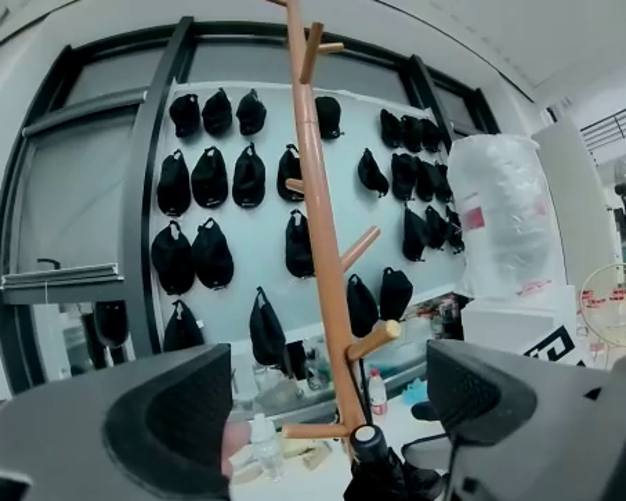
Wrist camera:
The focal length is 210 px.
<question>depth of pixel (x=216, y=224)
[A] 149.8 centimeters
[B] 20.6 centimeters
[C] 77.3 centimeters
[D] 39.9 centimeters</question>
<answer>C</answer>
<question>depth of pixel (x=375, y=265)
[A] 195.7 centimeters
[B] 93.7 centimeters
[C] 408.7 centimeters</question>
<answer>B</answer>
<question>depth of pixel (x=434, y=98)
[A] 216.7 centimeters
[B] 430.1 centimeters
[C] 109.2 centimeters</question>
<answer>C</answer>
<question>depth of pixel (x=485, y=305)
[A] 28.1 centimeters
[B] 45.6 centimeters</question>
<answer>B</answer>
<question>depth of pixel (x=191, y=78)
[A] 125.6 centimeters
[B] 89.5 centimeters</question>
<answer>B</answer>
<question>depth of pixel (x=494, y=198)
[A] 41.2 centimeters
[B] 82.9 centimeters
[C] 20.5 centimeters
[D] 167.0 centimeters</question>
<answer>A</answer>
